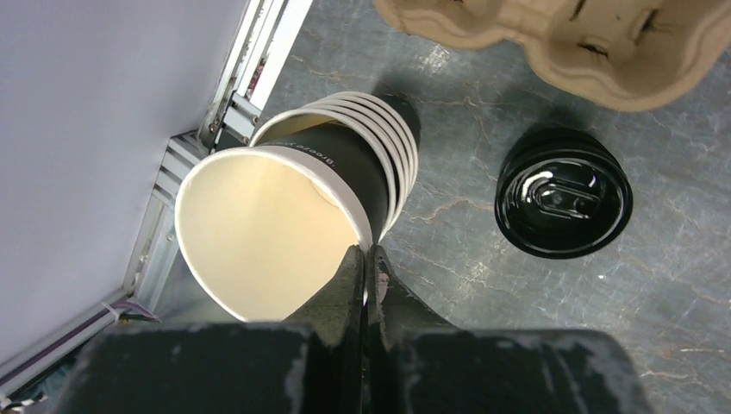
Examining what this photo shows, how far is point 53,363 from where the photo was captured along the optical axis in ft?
1.508

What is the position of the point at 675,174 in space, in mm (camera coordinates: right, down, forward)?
(253, -28, 306)

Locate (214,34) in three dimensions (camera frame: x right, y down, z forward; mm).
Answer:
(-163, -179, 383)

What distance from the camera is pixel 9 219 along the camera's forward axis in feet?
1.005

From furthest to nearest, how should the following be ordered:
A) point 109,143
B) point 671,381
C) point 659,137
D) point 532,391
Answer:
point 671,381 → point 109,143 → point 659,137 → point 532,391

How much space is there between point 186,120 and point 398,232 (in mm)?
282

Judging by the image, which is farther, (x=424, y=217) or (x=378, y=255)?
(x=424, y=217)

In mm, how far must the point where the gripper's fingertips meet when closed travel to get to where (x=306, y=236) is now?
60

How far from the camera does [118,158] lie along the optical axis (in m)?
0.376

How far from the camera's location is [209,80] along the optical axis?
425 millimetres

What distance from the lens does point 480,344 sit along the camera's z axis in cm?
3.2

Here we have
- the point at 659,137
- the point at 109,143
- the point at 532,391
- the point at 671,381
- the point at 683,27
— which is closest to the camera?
the point at 532,391

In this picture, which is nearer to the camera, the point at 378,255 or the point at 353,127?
the point at 378,255

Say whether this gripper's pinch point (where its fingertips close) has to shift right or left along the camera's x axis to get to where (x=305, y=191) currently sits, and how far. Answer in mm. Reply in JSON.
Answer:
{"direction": "left", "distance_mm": 34}

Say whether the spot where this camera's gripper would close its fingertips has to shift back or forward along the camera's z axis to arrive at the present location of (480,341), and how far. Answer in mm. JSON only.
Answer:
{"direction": "back", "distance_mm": 117}

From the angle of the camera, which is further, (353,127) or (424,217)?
(424,217)

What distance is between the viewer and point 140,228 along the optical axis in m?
0.503

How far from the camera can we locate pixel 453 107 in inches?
13.22

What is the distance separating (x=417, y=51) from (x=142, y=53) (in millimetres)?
239

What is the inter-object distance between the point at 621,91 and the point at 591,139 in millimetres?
49

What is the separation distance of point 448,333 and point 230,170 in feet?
0.486

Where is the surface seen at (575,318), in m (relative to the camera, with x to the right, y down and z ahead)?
(0.209, 0.113, 0.379)

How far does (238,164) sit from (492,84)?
0.242m

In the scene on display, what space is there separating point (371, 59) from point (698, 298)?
371 millimetres

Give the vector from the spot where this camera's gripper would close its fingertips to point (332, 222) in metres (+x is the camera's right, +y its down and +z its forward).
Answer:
(-0.019, -0.011, 0.054)

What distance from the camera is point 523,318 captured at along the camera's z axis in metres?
0.396

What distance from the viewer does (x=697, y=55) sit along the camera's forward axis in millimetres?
215
